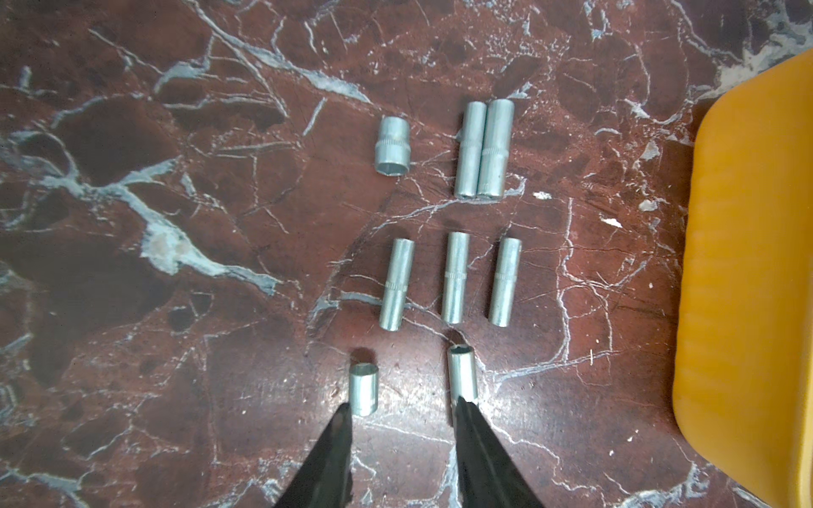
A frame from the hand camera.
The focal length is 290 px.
(1) What left-right and up-down translation of the end effector aligns it with the short socket seen at <394, 131>, leaving depth alone? Answer in metres. Round it.
Solution: Left by 0.01 m, up by 0.07 m
(2) how far ahead along the gripper direction is the short socket seen at <394, 131>
Answer in metres. Round it.
Solution: 0.09 m
